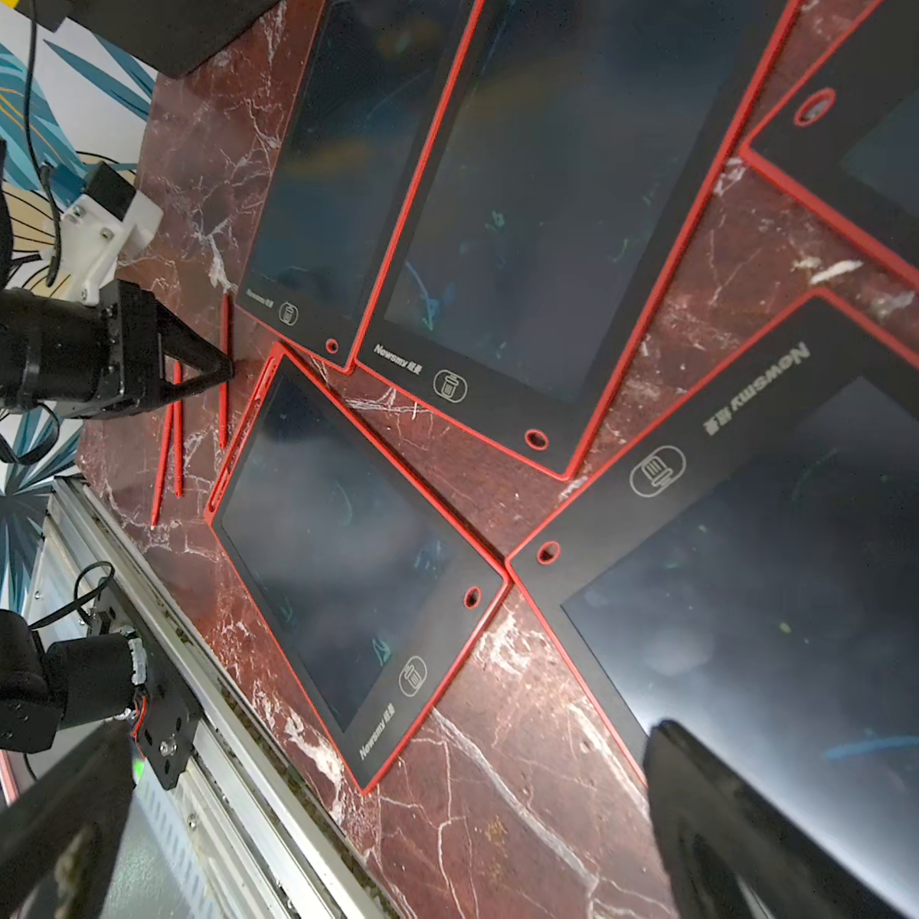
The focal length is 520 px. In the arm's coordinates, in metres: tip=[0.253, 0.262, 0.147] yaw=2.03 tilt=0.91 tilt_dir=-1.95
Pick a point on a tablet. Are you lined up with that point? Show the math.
Tablet: pixel (374, 582)
Spot straight below the gripper: (616, 645)
Offset right in the picture ≈ -0.125 m
Offset up in the picture ≈ 0.016 m
Picture right, in the arm's axes = (cos(yaw), sin(yaw)) = (cos(2.03), sin(2.03)) = (-0.443, 0.896)
Picture up, in the arm's axes = (-sin(yaw), cos(yaw)) = (-0.896, -0.443)
Move = offset right × picture right + offset up × picture up = -0.125 × (-0.443, 0.896) + 0.016 × (-0.896, -0.443) = (0.041, -0.119) m
Goal = tip + move = (0.253, 0.262) + (0.041, -0.119) = (0.294, 0.143) m
Length of the move = √(0.041² + (-0.119)²) = 0.126 m
Lined up (within 0.02 m)? 0.126 ≥ 0.02, so no
